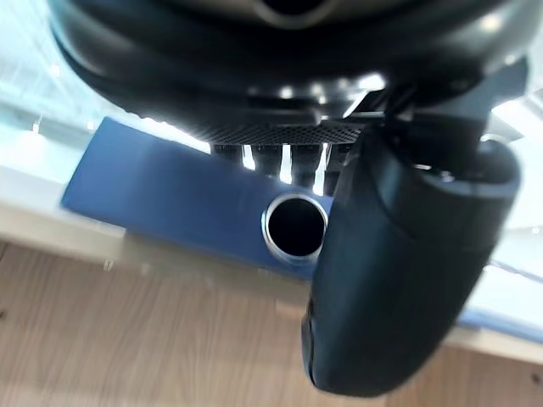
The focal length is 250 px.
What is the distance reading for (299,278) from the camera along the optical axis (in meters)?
0.124

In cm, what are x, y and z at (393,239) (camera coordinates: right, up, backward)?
(2.2, -0.5, -5.1)

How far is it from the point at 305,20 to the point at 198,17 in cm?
1.9

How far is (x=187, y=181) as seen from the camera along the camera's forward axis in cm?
12.3

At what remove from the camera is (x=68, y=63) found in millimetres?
61

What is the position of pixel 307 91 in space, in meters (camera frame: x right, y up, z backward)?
(0.005, 0.026, -0.053)

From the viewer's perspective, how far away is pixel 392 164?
4.8cm

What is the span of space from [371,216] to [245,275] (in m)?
0.090

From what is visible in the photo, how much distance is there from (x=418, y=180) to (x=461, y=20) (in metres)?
0.028

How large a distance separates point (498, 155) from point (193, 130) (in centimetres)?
7.2

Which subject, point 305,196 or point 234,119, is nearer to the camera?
point 234,119

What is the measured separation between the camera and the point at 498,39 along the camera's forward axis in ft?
0.146

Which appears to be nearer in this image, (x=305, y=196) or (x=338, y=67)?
(x=338, y=67)

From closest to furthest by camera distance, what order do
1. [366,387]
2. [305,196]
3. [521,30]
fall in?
[521,30], [366,387], [305,196]

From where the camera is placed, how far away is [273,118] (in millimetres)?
61

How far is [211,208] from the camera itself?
0.124m

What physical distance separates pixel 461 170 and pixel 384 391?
2.34 inches

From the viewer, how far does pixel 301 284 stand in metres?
0.126

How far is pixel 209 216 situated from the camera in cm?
12.3

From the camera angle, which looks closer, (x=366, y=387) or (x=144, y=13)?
(x=144, y=13)

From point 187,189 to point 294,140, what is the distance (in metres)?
0.072

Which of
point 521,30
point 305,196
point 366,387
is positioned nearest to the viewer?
point 521,30

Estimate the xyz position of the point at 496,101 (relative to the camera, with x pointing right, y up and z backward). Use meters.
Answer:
(0.042, 0.022, -0.049)
